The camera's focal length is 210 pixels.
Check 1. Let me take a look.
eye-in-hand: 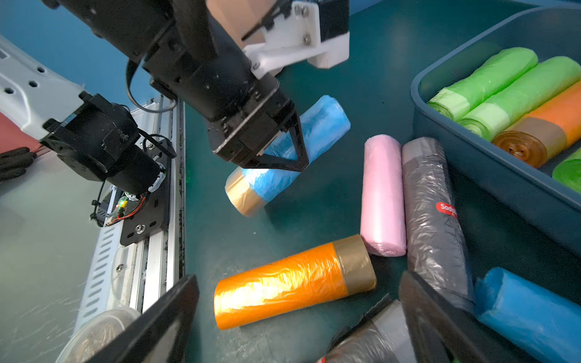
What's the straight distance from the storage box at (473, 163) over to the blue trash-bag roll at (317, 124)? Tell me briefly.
Straight line: 161 mm.
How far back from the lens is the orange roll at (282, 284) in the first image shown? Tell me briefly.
Close to 194 mm.
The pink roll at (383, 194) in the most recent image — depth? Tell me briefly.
Around 221 mm.
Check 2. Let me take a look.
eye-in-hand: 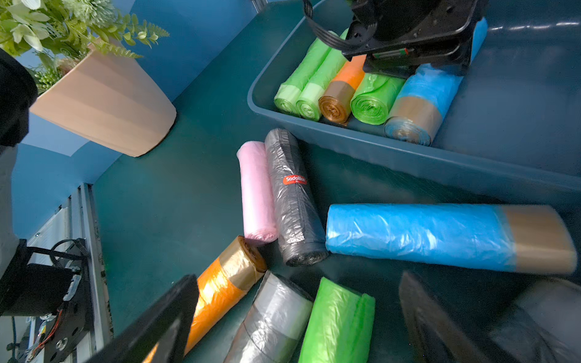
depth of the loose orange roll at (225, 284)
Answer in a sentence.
It's 207 mm away.
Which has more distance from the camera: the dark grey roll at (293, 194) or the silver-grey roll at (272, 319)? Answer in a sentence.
The dark grey roll is more distant.
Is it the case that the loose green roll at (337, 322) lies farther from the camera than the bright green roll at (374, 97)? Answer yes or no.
no
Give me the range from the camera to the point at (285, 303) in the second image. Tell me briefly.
173 mm or so.
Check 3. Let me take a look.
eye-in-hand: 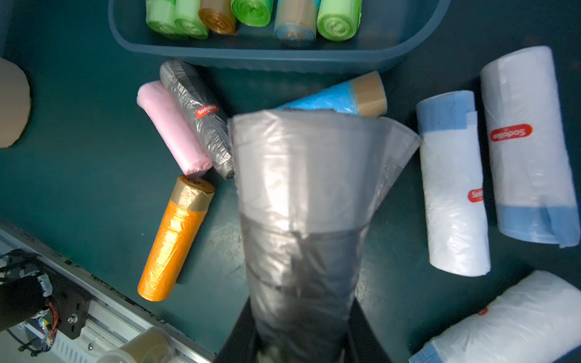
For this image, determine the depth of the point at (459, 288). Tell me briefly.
214 mm, roughly.
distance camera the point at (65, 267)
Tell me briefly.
About 358 mm.
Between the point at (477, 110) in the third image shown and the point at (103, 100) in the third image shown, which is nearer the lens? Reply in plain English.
Looks like the point at (477, 110) in the third image shown.
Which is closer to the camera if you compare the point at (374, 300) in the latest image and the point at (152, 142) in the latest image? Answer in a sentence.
The point at (374, 300) in the latest image is nearer.
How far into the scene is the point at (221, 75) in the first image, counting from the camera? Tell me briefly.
134 mm from the camera.
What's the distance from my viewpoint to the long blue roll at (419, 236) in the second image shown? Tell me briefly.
Roughly 158 mm.
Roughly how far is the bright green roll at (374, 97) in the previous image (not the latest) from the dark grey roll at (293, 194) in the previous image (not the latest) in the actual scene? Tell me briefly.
roughly 132 mm
